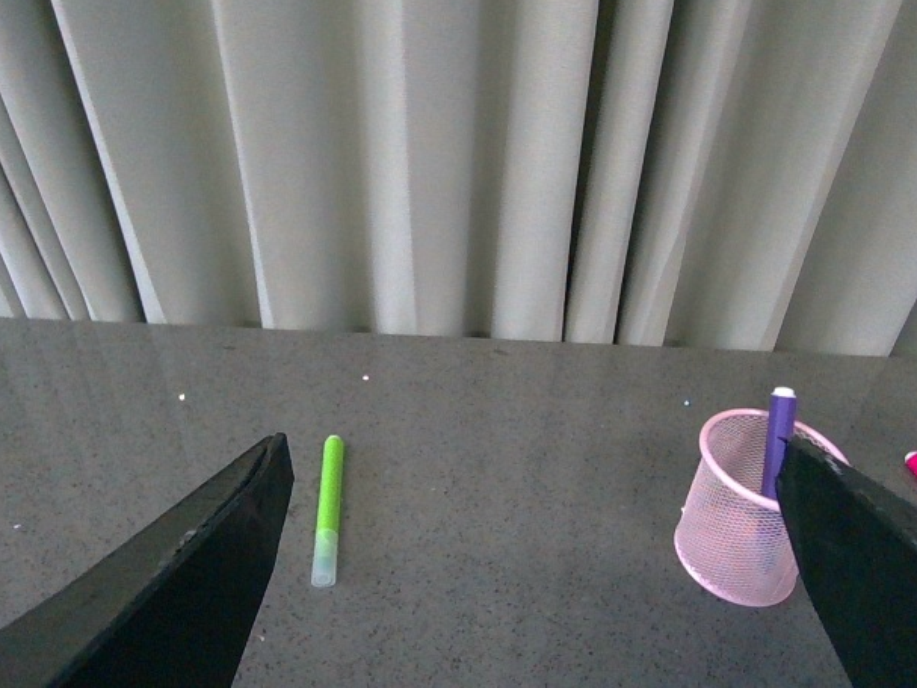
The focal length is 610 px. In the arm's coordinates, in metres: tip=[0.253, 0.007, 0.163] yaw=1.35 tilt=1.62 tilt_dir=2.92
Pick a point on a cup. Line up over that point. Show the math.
Cup: pixel (739, 514)
Spot straight below the gripper: below the picture
Gap right in the picture ≈ 0.156 m
Gap up in the picture ≈ 0.189 m
Picture right, in the arm's axes = (cos(yaw), sin(yaw)) = (cos(1.35), sin(1.35)) = (0.219, 0.976)
Picture up, in the arm's axes = (-sin(yaw), cos(yaw)) = (-0.976, 0.219)
Move = gap right * picture right + gap up * picture up = 0.156 * (0.219, 0.976) + 0.189 * (-0.976, 0.219) = (-0.150, 0.194) m
New position = tip + move = (0.253, 0.007) + (-0.150, 0.194) = (0.103, 0.201) m
Length of the move = sqrt((-0.150)^2 + 0.194^2) = 0.245 m
Already lined up (within 0.02 m)? 0.245 >= 0.02, so no
